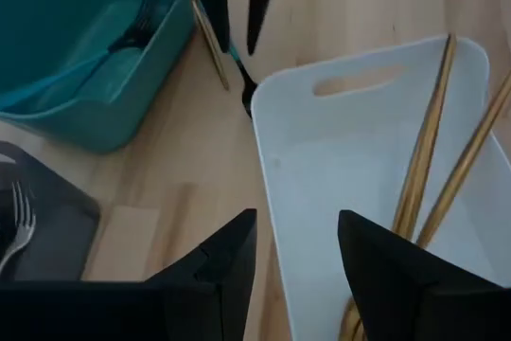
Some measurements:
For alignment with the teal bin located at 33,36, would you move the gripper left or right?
left
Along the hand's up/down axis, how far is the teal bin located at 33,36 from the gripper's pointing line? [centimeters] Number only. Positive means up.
+8.1
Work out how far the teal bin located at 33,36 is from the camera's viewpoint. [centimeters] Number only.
30.4
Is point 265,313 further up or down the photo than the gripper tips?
down
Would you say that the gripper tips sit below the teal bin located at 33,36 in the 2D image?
yes
